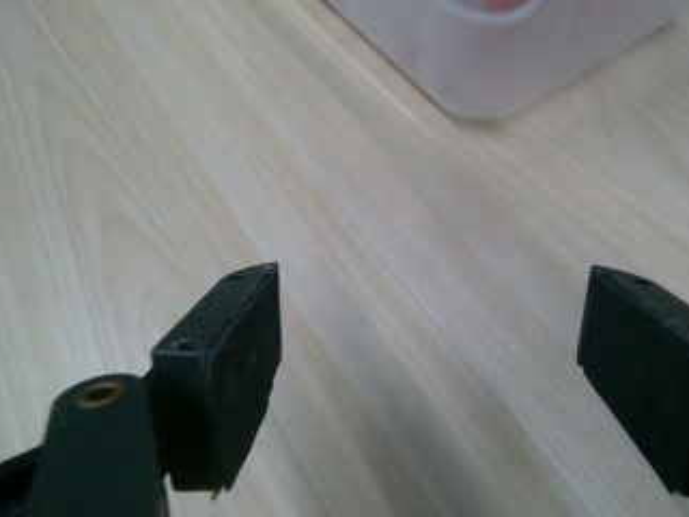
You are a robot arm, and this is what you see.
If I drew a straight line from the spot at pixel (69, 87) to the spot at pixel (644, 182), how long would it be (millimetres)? They're about 236 millimetres apart.
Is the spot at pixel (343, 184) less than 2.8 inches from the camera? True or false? false
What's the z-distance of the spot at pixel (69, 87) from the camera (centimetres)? It's about 21.3 centimetres away.
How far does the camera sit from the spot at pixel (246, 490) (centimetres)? Roughly 12.6 centimetres from the viewpoint.
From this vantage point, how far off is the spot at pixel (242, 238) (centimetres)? Close to 16.5 centimetres.
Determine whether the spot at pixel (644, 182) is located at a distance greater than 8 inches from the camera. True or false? false
